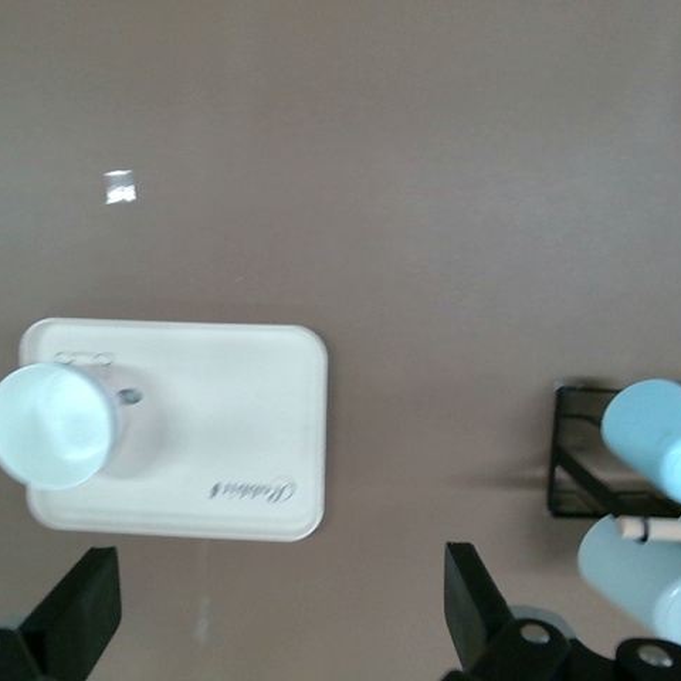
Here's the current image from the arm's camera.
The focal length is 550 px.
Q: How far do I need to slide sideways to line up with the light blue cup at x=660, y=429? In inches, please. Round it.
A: right 10
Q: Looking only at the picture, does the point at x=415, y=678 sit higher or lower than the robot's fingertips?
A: lower
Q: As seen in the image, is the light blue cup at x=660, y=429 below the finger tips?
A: no
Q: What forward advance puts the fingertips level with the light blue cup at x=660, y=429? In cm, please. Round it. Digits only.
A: 23
